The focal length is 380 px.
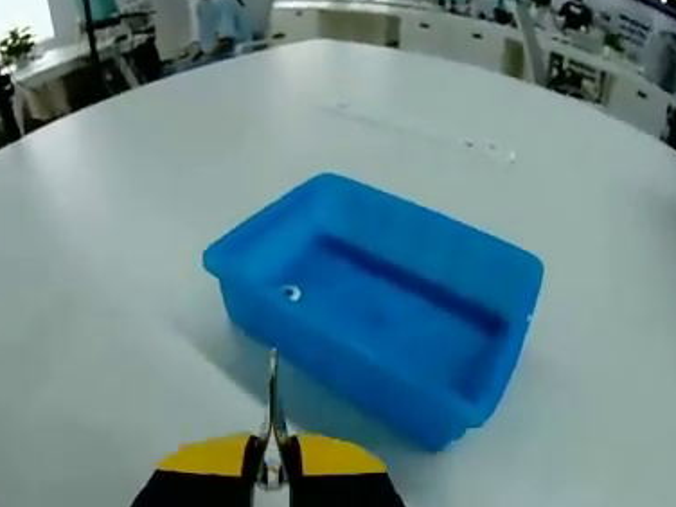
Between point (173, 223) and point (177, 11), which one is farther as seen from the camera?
point (177, 11)

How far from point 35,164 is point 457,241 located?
553 mm

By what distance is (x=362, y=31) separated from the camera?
312.1cm

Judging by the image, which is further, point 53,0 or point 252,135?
point 53,0

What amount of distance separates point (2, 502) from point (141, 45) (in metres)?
2.603

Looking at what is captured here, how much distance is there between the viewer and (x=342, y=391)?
0.627 feet

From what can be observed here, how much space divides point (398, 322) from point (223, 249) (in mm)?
116

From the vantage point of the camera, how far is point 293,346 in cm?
19.5

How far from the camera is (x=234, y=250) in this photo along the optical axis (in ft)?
0.712

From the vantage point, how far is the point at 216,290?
9.87 inches

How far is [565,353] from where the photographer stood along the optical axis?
22.1 centimetres

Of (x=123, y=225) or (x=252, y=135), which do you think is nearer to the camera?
(x=123, y=225)

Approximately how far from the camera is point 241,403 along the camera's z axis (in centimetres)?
18.8

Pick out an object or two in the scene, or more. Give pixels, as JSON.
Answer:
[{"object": "tweezers", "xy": [274, 409]}]

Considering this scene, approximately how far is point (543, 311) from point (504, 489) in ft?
0.446

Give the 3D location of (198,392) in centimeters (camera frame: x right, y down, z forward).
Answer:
(-7.5, 7.8, 19.0)

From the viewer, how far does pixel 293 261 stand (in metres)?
0.268

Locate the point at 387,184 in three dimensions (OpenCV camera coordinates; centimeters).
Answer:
(5.0, -6.7, 36.9)
